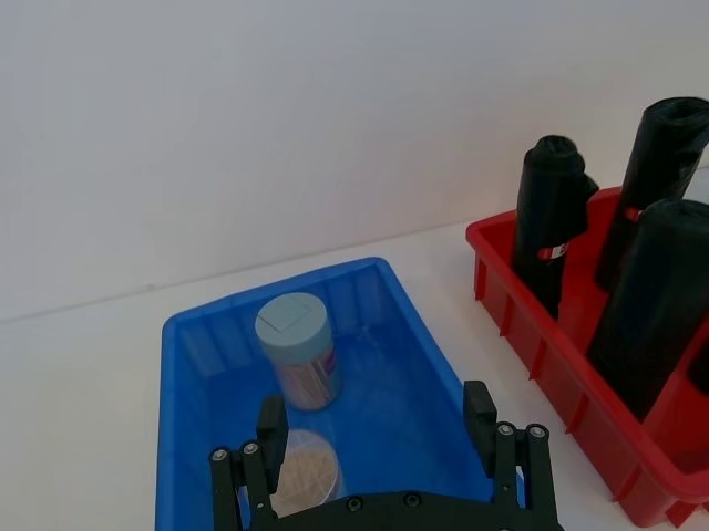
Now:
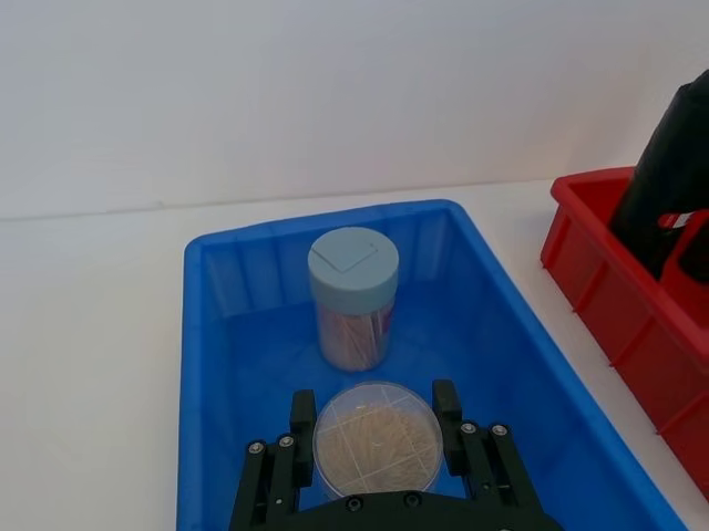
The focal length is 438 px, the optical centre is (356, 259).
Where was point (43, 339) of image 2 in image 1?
[57, 414]
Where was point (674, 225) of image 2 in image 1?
[551, 256]
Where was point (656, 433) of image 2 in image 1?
[566, 432]
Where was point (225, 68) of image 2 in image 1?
[187, 172]
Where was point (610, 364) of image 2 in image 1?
[530, 377]
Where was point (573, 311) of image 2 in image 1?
[500, 335]
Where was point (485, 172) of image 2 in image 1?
[426, 220]
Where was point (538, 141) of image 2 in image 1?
[466, 188]
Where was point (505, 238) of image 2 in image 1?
[445, 277]
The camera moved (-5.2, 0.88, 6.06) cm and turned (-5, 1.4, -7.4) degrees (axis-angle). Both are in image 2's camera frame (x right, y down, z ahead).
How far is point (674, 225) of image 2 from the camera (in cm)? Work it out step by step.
Match in image 1: (551, 256)
Lens distortion: small
Without the rotation = (551, 256) rotated by (5, -1.4, 7.4) degrees = (540, 242)
Disparity in x = 540 - 674 = -134 px
Pixels from centre = 540 - 356 = 184 px
Depth = (focal length * move right - pixels from centre * move ahead) / disparity = (438 * (-5.2) - 184 * 6.06) / (-134) = (-2277.6 - 1115.04) / (-134) = -3392.64 / (-134) = 25.3 cm
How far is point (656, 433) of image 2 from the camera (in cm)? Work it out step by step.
Match in image 1: (566, 432)
Lens distortion: small
Without the rotation = (566, 432) rotated by (5, -1.4, 7.4) degrees = (526, 411)
Disparity in x = 526 - 656 = -130 px
Pixels from centre = 526 - 356 = 170 px
Depth = (focal length * move right - pixels from centre * move ahead) / disparity = (438 * (-5.2) - 170 * 6.06) / (-130) = (-2277.6 - 1030.2) / (-130) = -3307.8 / (-130) = 25.4 cm
